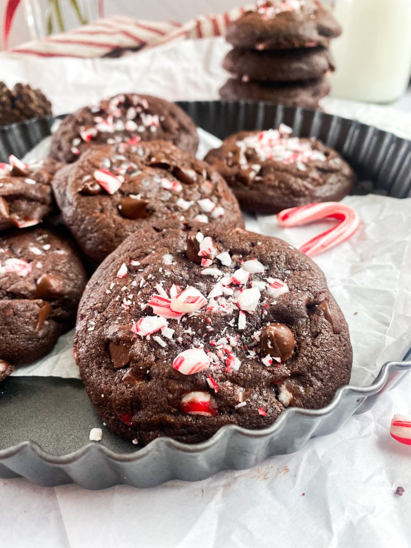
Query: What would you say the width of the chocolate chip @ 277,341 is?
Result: 1.1 centimetres
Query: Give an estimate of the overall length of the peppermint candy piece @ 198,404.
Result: 1.0 centimetres
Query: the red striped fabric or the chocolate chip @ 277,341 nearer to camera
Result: the chocolate chip
